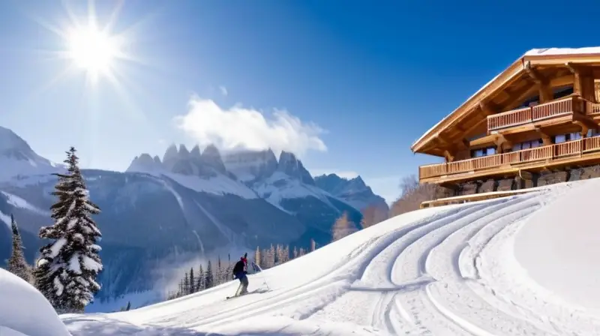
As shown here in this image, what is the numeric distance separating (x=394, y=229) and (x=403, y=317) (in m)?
10.7

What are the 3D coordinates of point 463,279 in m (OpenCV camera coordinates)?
(4.51, 3.08, 10.41)

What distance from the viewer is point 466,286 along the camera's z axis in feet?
32.2

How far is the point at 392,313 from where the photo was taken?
8.21 m

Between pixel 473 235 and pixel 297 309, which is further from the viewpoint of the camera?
pixel 473 235

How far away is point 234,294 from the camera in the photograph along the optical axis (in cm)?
1411

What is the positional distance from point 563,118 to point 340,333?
22166 mm

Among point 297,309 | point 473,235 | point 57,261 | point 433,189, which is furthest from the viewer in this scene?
point 433,189

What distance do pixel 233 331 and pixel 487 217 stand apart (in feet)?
47.1

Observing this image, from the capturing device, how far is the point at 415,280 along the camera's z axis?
10758 mm

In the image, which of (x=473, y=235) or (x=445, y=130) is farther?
(x=445, y=130)

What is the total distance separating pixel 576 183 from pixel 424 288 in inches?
607

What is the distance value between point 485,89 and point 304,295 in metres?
22.5

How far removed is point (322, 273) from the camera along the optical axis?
1321cm

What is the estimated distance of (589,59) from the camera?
20.8 meters

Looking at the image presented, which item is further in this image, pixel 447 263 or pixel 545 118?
pixel 545 118

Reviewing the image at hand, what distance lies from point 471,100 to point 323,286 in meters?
21.9

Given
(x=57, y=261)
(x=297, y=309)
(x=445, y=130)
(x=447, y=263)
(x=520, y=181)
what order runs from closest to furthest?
1. (x=297, y=309)
2. (x=447, y=263)
3. (x=57, y=261)
4. (x=520, y=181)
5. (x=445, y=130)

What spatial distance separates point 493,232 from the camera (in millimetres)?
14500

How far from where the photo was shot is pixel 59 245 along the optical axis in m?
19.6

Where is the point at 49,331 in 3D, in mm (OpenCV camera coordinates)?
(-2422, 1579, 3648)

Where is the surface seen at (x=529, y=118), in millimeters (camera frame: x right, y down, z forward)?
(14735, -3207, 24234)

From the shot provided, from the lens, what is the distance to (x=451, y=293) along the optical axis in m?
9.32
